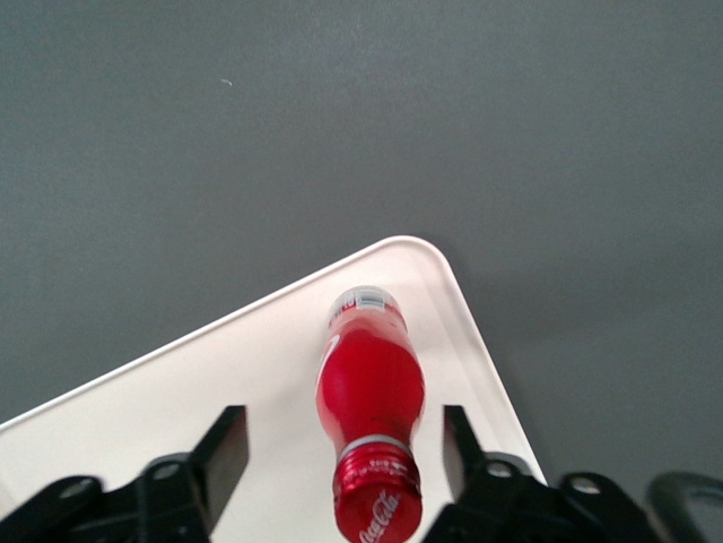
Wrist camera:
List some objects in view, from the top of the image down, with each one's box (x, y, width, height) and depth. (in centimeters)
- white tray: [0, 236, 545, 307], 31.1 cm
- red Coca-Cola bottle: [316, 286, 109, 257], 16.6 cm

